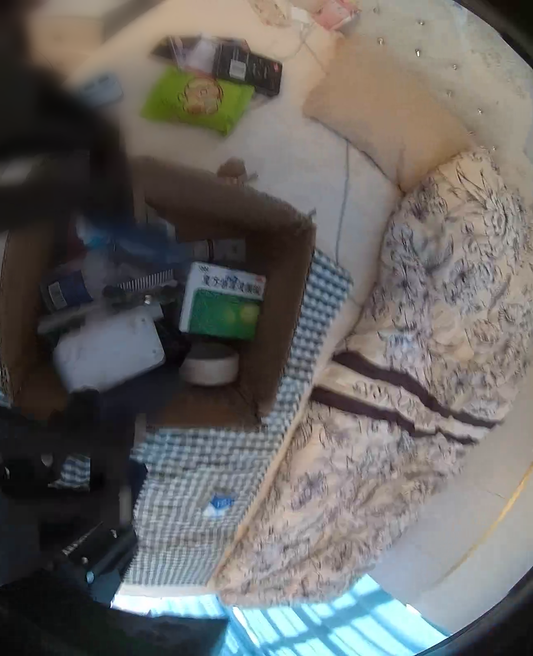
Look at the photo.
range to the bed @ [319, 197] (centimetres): 39.4
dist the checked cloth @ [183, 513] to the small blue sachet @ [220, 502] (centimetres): 8.8
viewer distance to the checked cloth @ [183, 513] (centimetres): 40.1
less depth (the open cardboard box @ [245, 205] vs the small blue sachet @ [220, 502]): open cardboard box
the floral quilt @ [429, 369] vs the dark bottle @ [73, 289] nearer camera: dark bottle
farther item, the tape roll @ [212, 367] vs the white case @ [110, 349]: tape roll
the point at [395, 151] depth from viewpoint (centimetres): 39.0
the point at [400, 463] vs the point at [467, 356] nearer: point at [467, 356]
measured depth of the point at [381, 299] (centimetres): 43.1
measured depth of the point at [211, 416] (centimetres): 24.3
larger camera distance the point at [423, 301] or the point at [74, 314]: point at [423, 301]
